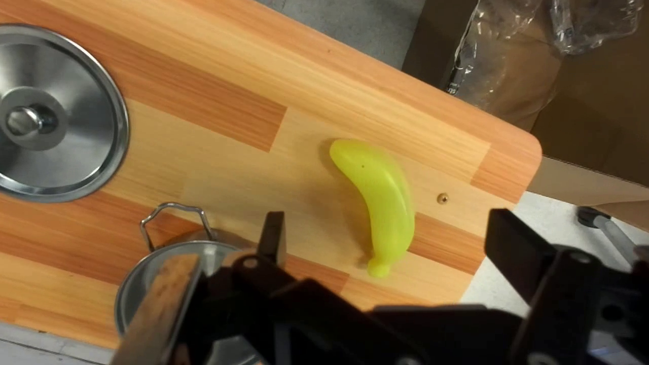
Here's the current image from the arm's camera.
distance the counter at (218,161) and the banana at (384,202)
Estimated: 0.105 metres.
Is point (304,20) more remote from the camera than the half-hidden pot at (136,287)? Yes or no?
Yes
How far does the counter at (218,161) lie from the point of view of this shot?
Looks like 0.230 metres.
